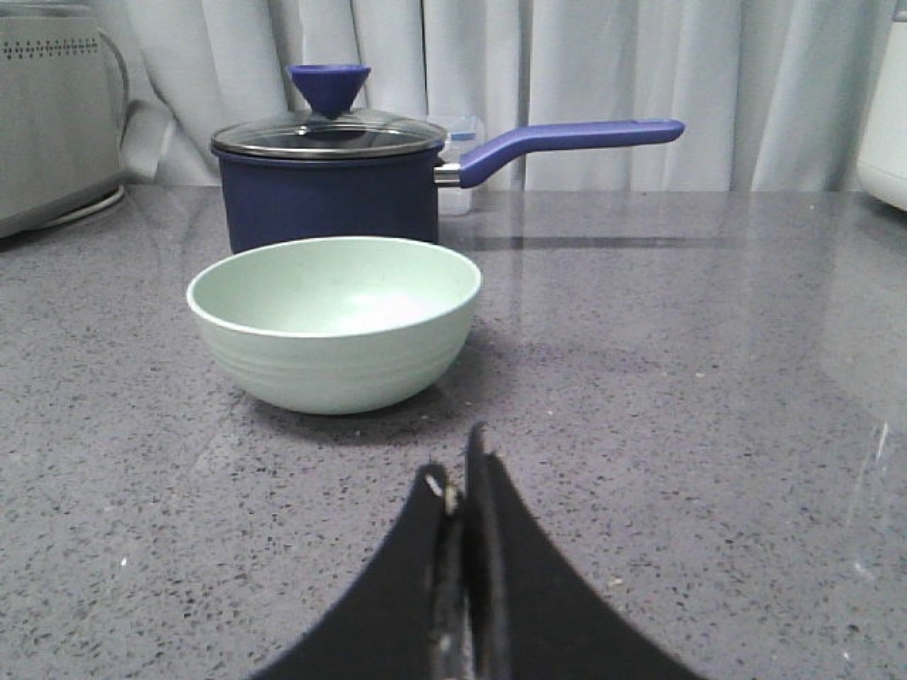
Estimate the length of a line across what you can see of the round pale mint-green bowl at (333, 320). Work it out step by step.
Physical size ≈ 11.5 cm
Edges: (199, 325), (471, 325)
Size in the image = 471 - 199 = 272 px
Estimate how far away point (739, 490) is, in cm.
26.9
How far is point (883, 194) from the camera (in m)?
0.611
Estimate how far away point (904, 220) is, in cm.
63.2
